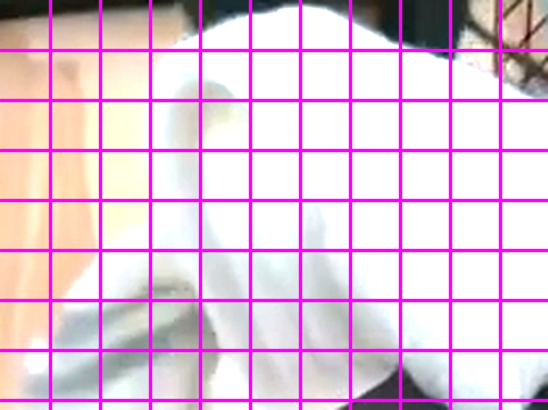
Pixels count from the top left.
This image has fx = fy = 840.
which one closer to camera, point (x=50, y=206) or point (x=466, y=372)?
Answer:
point (x=466, y=372)
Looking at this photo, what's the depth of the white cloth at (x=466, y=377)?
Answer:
8.7 centimeters
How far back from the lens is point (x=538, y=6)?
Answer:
46.9 centimeters
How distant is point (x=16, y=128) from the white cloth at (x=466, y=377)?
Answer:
41.1 centimeters
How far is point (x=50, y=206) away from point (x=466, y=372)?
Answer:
37.4 centimeters
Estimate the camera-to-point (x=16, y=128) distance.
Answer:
46.5 centimeters
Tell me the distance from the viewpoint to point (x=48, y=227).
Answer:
43.2 centimeters
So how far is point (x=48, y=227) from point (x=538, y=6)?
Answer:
28.9 centimeters
